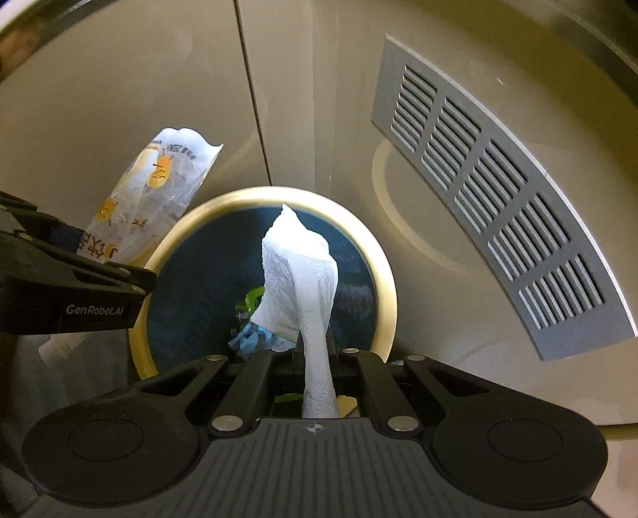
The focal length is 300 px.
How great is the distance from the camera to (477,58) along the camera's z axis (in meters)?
0.110

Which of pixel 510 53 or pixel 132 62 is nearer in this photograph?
pixel 510 53

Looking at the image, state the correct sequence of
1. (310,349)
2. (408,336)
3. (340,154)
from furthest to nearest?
1. (408,336)
2. (340,154)
3. (310,349)

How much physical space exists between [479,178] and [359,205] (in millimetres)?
196

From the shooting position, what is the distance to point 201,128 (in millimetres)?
260

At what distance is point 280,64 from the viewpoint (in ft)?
0.789

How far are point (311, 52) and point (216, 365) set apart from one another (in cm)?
29.2

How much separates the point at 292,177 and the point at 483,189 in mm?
289

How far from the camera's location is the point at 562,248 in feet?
0.390

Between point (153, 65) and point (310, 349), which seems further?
point (153, 65)

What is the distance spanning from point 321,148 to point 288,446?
358mm

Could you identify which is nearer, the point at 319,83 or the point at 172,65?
the point at 172,65

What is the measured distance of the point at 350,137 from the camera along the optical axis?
28.2 centimetres

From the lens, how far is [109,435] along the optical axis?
42mm

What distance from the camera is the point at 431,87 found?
153mm

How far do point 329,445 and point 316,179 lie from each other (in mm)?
412

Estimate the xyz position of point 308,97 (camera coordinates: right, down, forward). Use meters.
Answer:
(-0.010, -0.189, 0.295)

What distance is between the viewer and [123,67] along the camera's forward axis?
158 millimetres

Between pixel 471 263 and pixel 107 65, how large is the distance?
0.326 meters

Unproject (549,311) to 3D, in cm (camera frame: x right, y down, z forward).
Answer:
(14.4, 2.8, 14.3)

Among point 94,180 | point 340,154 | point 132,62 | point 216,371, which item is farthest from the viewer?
point 340,154

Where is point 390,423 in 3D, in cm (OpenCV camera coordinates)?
(1.5, 3.3, 5.6)

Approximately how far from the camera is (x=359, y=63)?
0.200 meters
